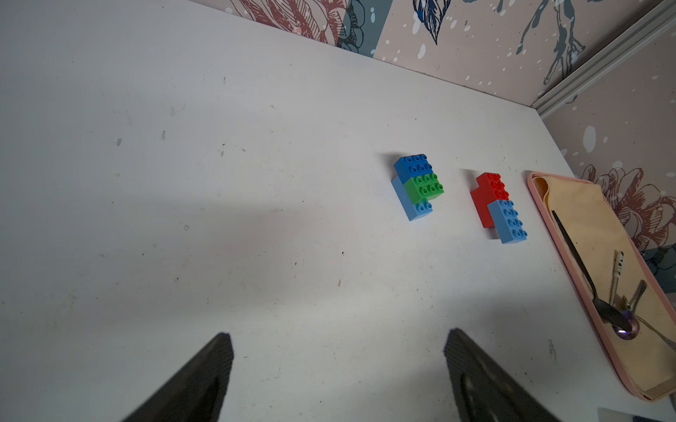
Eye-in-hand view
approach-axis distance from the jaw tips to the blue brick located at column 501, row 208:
26.8 cm.
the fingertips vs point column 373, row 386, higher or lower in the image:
Higher.
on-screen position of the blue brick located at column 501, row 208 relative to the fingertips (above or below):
Above.
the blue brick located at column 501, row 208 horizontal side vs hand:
Right.
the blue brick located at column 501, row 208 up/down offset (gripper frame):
8.3 cm down.
